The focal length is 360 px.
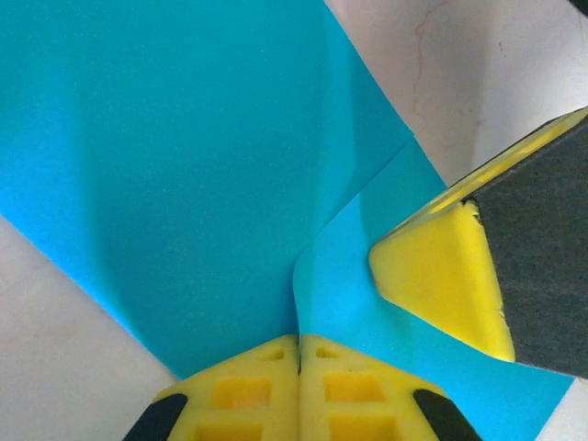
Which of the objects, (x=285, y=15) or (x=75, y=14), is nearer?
(x=75, y=14)

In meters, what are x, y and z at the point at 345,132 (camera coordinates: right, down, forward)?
(0.015, -0.026, 0.108)

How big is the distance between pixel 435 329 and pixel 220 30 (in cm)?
11.0

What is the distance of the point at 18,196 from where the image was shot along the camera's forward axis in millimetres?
73

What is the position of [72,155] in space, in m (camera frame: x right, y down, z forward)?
(-0.048, -0.014, 0.077)

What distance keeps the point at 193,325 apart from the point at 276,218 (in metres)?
0.03

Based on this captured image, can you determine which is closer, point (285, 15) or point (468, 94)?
point (285, 15)

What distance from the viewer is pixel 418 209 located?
117 millimetres

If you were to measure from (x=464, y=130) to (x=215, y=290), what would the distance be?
0.339ft

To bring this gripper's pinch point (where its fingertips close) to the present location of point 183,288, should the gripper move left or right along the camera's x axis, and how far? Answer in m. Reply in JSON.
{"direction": "left", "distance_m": 0.028}

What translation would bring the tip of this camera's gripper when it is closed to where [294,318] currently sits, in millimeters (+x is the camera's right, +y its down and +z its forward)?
(-2, -9, 3)

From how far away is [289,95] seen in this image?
0.330 feet

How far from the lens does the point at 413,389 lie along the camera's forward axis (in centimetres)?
6.4

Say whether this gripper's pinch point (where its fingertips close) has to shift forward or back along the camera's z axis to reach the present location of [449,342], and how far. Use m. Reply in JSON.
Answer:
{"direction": "forward", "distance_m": 0.026}

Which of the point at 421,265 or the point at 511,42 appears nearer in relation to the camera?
the point at 421,265

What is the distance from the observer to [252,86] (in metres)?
0.10

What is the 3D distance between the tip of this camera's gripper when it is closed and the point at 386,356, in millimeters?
30

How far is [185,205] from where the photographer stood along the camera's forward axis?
0.09 m

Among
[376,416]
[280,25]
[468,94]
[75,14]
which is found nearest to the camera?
[376,416]

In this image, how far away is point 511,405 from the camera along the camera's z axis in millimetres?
129

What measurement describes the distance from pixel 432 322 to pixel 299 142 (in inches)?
2.29

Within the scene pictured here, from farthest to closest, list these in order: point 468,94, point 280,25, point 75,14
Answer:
point 468,94 > point 280,25 > point 75,14

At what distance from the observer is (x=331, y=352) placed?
3.19 inches

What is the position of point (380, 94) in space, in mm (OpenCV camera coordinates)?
(27, -40, 114)

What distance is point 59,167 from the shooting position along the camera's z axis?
0.250 feet

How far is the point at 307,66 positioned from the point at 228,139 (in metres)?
0.03

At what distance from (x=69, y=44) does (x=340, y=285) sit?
88 mm
